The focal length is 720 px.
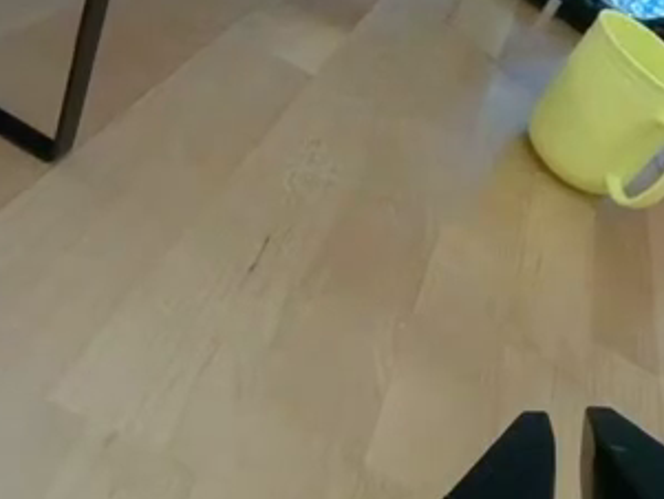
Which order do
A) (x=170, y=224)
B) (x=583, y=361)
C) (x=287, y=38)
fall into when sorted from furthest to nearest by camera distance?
1. (x=287, y=38)
2. (x=583, y=361)
3. (x=170, y=224)

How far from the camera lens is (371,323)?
308 mm

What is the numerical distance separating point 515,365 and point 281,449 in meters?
0.133

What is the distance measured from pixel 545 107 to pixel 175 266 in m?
0.292

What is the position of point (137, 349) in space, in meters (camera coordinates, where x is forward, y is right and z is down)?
(0.253, -0.062, 0.034)

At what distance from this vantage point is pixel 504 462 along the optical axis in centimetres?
8.0

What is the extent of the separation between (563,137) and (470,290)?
161mm

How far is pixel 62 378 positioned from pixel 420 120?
0.281 meters

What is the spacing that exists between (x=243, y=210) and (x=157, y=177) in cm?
3.6

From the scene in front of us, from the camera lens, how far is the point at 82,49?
10.64 inches

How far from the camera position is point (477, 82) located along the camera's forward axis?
1.754ft

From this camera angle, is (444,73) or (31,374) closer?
(31,374)

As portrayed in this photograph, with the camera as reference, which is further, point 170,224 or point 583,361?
point 583,361

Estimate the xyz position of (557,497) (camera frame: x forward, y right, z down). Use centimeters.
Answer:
(28.2, 9.4, 10.5)

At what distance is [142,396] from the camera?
0.792 ft

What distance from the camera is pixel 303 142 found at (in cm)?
37.7

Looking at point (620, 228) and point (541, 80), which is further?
point (541, 80)

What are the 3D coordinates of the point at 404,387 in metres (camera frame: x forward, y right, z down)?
(0.290, 0.030, 0.056)

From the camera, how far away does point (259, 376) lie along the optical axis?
264 mm

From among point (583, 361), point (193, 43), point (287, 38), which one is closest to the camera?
point (583, 361)

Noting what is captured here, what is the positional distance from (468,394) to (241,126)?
0.167 m

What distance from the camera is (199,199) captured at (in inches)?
12.41

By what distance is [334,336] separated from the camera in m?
0.294
